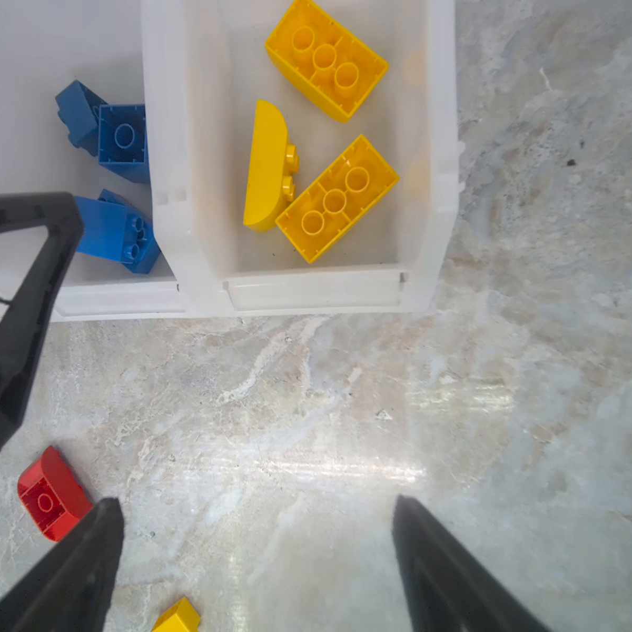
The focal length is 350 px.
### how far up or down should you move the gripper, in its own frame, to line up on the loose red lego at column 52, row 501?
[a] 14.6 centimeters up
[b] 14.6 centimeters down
[b]

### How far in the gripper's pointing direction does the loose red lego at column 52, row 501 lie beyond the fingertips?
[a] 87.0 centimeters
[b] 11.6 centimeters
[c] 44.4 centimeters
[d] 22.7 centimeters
[b]

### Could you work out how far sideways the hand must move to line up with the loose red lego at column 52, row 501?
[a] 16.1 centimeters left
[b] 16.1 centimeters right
[a]

